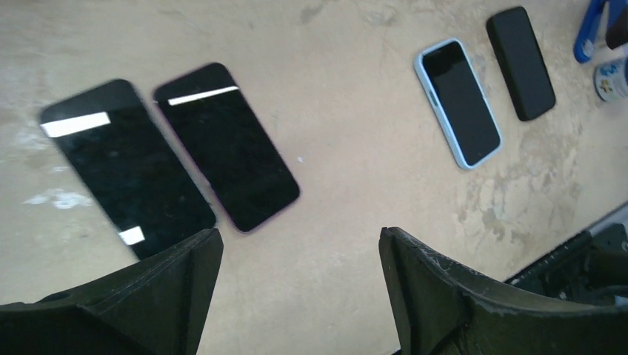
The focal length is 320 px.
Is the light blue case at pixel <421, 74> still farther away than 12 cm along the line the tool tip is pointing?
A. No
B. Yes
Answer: B
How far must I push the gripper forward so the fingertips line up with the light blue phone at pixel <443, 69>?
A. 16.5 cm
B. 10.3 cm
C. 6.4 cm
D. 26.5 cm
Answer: D
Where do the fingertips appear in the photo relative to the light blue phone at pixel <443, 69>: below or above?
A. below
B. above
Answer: A
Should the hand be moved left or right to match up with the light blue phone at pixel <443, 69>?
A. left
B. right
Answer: B
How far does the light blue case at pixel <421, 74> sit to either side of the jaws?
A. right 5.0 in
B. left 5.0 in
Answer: A
